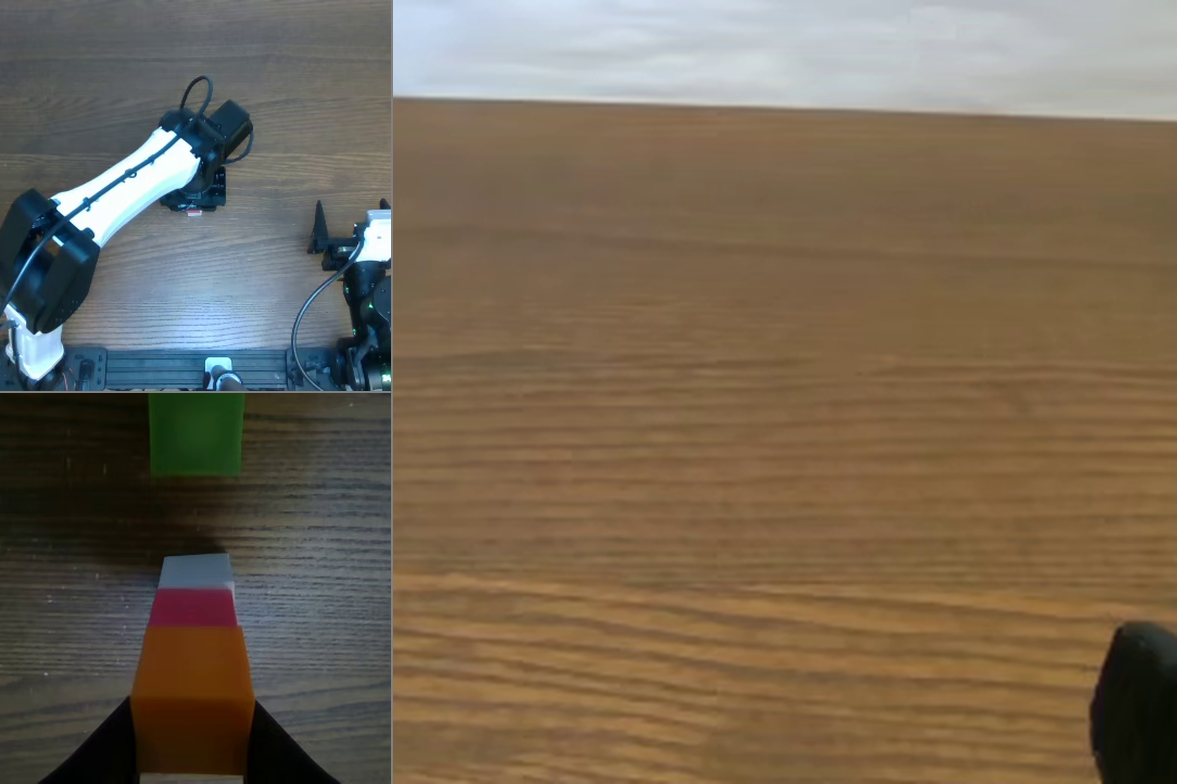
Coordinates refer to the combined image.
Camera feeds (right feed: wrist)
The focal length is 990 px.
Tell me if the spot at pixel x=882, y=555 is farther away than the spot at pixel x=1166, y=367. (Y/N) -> N
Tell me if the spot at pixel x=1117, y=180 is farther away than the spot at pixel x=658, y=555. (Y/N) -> Y
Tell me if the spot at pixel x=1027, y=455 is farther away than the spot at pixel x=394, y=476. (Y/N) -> Y
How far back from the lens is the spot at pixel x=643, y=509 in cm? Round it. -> about 34 cm
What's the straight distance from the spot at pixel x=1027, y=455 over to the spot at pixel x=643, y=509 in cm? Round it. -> about 14 cm
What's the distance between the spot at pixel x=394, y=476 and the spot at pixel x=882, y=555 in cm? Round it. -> about 17 cm
